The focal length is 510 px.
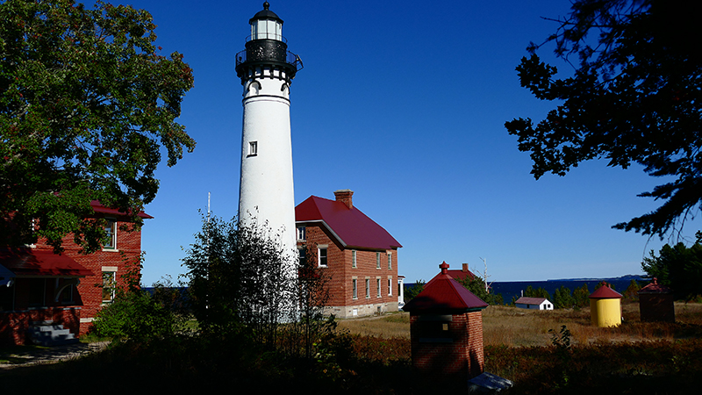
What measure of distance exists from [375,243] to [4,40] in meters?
32.3

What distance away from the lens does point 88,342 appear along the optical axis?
74.2 feet

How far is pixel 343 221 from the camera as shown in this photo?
1633 inches

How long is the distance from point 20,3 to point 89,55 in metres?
2.05

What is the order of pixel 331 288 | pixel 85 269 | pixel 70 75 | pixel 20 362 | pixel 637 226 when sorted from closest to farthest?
1. pixel 637 226
2. pixel 70 75
3. pixel 20 362
4. pixel 85 269
5. pixel 331 288

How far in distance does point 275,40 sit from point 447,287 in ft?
73.9

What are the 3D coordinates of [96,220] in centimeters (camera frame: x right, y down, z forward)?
(-793, 73, 1590)

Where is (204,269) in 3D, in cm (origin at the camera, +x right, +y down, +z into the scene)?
(-437, 216, 1521)

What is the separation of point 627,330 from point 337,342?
1769 centimetres

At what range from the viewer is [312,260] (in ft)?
51.3

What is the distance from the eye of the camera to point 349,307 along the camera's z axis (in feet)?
123

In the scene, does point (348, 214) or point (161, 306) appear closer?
point (161, 306)

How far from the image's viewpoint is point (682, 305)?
41.9m

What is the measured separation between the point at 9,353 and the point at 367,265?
87.4 ft

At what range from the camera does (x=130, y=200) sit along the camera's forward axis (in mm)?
17156

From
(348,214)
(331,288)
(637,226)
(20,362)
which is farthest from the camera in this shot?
(348,214)

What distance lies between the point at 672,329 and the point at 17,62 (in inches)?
1125

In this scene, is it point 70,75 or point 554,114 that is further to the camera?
point 70,75

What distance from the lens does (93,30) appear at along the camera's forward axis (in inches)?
664

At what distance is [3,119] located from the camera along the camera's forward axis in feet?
42.4

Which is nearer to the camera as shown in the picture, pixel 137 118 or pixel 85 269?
pixel 137 118

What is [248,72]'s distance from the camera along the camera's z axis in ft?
103

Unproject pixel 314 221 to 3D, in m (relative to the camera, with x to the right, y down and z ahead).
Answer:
(-2.75, 1.82, 38.38)
